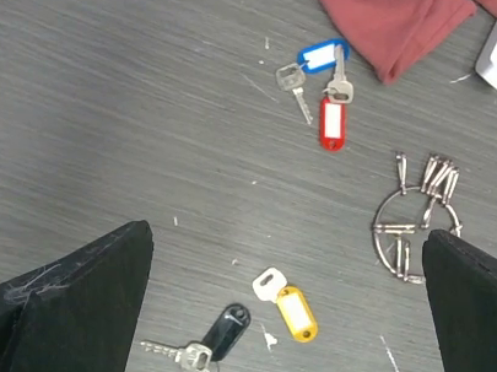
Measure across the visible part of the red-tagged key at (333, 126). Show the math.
Real size ≈ 4.1 cm
Endpoints: (333, 102), (333, 150)
Apparent size = 150 - 102 = 48 px
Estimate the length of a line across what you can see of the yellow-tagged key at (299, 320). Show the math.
Real size ≈ 4.9 cm
Endpoints: (283, 288), (310, 340)
Apparent size = √((310 - 283)² + (340 - 288)²) = 59 px
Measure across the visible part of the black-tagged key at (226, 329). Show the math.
Real size ≈ 4.0 cm
Endpoints: (212, 349), (244, 307)
Apparent size = √((244 - 212)² + (349 - 307)²) = 53 px
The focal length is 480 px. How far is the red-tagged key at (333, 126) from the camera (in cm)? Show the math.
Depth = focal length · real size / apparent size = 480 · 4.1 / 48 = 41.0 cm
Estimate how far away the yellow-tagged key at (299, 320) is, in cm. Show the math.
Depth = focal length · real size / apparent size = 480 · 4.9 / 59 = 39.9 cm
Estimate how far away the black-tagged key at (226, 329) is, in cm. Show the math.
Depth = focal length · real size / apparent size = 480 · 4.0 / 53 = 36.2 cm
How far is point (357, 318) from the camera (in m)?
0.41
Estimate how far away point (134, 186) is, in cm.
37.2
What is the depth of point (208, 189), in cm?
38.6
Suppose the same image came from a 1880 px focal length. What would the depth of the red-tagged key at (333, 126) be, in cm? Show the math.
Depth = focal length · real size / apparent size = 1880 · 4.1 / 48 = 160.6 cm
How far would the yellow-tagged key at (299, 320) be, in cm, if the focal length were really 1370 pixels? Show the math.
Depth = focal length · real size / apparent size = 1370 · 4.9 / 59 = 113.8 cm
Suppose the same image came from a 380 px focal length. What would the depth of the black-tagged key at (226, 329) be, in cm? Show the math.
Depth = focal length · real size / apparent size = 380 · 4.0 / 53 = 28.7 cm
